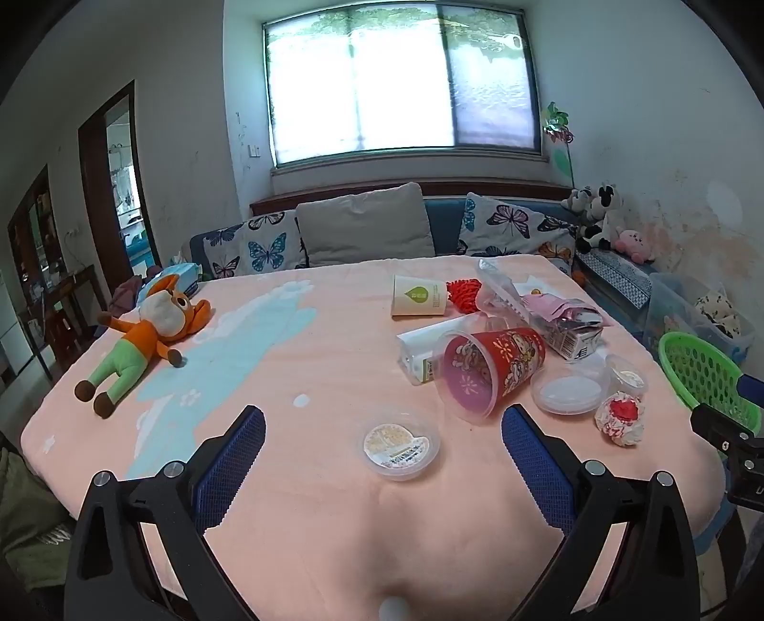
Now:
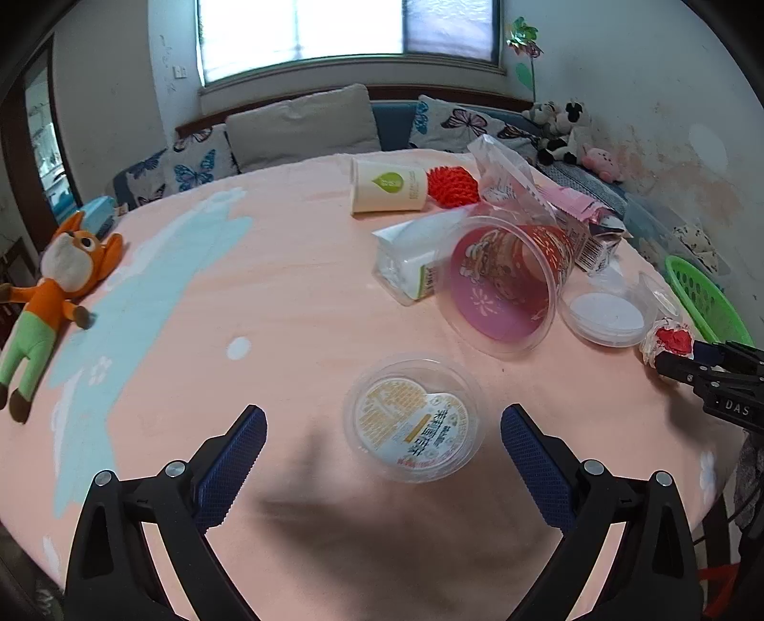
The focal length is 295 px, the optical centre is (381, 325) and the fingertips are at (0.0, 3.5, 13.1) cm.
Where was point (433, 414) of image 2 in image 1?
[412, 447]
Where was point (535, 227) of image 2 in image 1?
[506, 331]
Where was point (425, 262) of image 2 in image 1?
[426, 357]
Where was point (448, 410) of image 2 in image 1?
[420, 445]
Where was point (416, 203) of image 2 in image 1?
[439, 310]
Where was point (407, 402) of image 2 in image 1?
[398, 439]
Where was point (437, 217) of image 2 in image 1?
[444, 324]
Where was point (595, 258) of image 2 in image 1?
[572, 348]
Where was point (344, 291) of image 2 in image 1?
[376, 372]
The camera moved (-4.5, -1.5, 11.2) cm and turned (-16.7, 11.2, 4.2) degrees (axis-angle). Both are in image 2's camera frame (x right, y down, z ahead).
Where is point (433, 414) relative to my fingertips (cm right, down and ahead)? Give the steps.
Same point in image 1: (412, 447)
Lens distortion: small
Without the rotation = (412, 447) rotated by (16.7, -11.2, -4.2) degrees = (359, 354)
Parallax in x = 359 - 433 = -74 px
Pixels from centre = 359 - 381 = -22 px
Depth = (focal length · move right - pixels from centre · move ahead) / parallax = (295 · (-4.5) - (-22) · 11.2) / (-74) = (-1327.5 - (-246.4)) / (-74) = -1081.1 / (-74) = 14.6 cm
Right of the camera ≈ 2.7 cm
Down from the camera ≈ 4.6 cm
Offset = (right, down, depth) - fingertips = (2.7, 4.6, 14.6) - (0.0, 3.5, 13.1) = (2.7, 1.1, 1.5) cm
If I closed now, would that point be between the fingertips? maybe
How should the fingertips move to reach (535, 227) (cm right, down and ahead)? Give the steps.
Same point in image 1: (506, 331)
Lens distortion: too large to triangulate
Depth by eye ≈ 18.3 cm
Right of the camera ≈ 11.2 cm
Down from the camera ≈ -7.1 cm
Offset = (right, down, depth) - fingertips = (11.2, -7.1, 18.3) - (0.0, 3.5, 13.1) = (11.2, -10.6, 5.2) cm
If I closed now, would that point be between the fingertips? no
